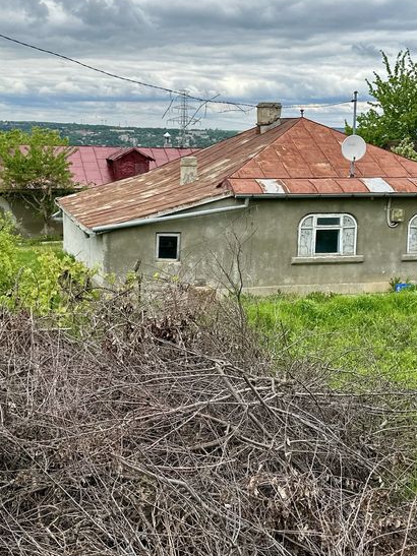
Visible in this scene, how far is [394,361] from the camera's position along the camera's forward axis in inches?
394

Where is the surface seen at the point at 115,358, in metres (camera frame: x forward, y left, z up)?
(6.60, 0.86, -0.74)

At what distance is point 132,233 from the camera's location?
15461 mm

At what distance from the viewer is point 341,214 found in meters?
16.2

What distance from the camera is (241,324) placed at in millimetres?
7245

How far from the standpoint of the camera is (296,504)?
13.8ft

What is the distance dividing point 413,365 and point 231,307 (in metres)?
3.45

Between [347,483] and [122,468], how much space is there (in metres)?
1.59

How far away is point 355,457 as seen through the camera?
17.1 feet

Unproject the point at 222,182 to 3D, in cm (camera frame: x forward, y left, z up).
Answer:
(1560, -31, 214)

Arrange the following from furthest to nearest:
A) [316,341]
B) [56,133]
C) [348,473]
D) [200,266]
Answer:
[56,133] > [200,266] > [316,341] > [348,473]

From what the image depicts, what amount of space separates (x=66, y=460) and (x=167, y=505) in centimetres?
86

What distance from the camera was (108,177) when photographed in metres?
41.7

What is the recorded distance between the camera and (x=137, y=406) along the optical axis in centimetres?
560

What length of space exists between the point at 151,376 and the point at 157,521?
1.76 m

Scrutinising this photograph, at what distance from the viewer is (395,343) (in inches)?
450

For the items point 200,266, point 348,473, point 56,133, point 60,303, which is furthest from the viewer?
point 56,133

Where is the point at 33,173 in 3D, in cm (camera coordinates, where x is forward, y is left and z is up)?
(3491, 873, 523)

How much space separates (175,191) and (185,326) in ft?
33.2

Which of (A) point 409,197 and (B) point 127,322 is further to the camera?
(A) point 409,197

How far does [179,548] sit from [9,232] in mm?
7691

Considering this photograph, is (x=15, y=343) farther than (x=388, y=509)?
Yes

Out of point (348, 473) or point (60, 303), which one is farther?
point (60, 303)
